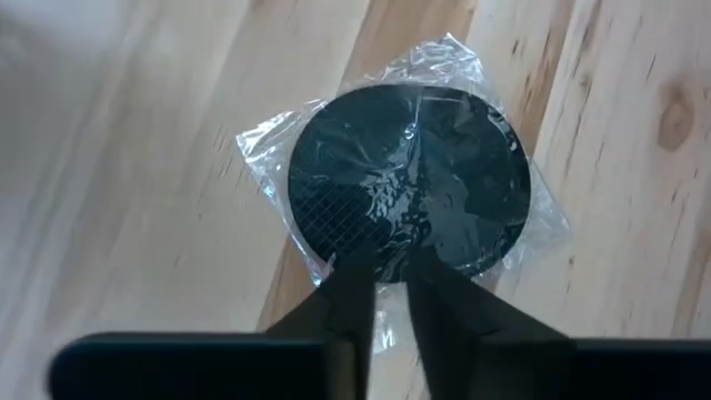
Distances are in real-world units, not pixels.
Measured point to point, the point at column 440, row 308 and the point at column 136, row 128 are 12.4 cm apart.
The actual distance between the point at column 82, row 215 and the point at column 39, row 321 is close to 3.9 cm.
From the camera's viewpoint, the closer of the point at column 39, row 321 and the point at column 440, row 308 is the point at column 440, row 308.
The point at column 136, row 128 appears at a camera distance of 13.1 cm.
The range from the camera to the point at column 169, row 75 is 13.3 cm.
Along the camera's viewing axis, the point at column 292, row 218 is 13.8 cm out.
